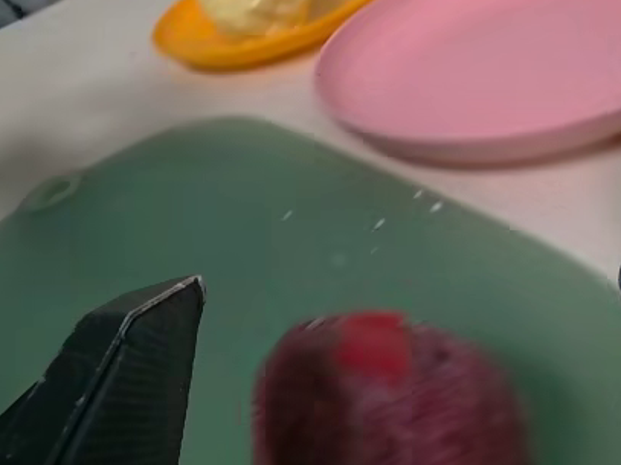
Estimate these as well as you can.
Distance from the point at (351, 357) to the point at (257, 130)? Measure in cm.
22.8 cm

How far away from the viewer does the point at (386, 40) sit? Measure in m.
0.350 m

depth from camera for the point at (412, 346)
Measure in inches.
4.9 in

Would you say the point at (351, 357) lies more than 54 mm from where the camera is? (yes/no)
yes

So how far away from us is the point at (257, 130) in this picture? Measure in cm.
33.3 cm

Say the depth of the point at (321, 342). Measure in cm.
12.8 cm

